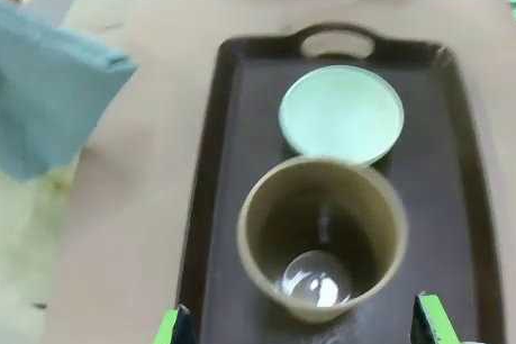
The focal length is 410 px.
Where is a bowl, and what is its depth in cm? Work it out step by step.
Location: (342, 115)
Opposite edges: (280, 103), (403, 122)
Span in the image = √((403 - 280)² + (122 - 103)²) = 124 px
Actual span ≈ 11.6 cm
Depth = focal length × actual span / span in the image = 410 × 11.6 / 124 = 38.4 cm
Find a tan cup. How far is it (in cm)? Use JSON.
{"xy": [323, 236], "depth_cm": 34.0}
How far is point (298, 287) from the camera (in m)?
0.350
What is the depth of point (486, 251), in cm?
34.4
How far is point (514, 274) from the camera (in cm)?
35.1
